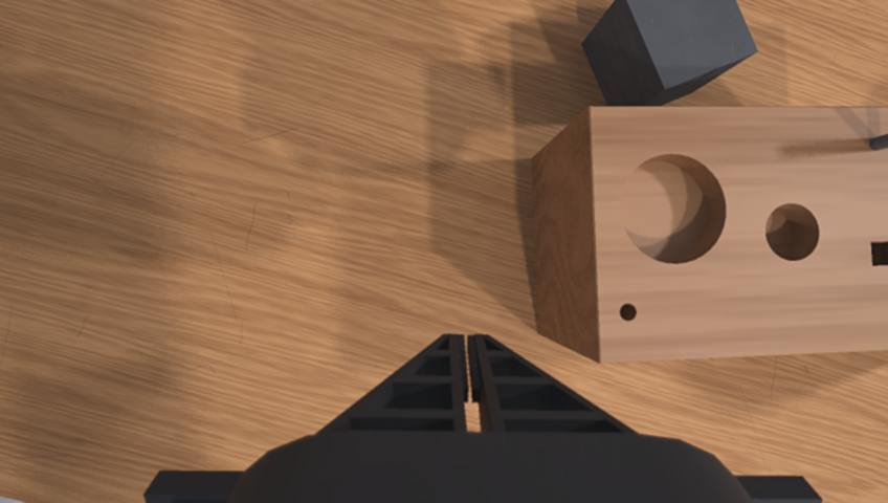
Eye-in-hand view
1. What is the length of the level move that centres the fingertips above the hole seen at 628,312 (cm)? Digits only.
6
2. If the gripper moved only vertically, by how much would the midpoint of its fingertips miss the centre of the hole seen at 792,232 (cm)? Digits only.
13
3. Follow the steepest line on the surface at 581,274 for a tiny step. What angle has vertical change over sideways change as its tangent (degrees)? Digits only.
90
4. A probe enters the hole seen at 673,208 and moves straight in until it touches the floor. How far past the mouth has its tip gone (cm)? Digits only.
1
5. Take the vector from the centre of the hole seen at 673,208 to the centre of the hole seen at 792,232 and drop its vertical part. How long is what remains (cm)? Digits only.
5
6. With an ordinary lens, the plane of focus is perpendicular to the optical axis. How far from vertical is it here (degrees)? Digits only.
85
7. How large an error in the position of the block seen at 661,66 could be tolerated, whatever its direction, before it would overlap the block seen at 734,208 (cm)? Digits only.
2
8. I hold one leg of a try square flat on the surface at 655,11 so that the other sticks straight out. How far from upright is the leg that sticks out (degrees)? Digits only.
0
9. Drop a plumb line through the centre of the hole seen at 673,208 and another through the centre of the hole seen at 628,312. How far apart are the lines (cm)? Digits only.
4
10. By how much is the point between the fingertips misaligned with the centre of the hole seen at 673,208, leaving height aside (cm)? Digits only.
9
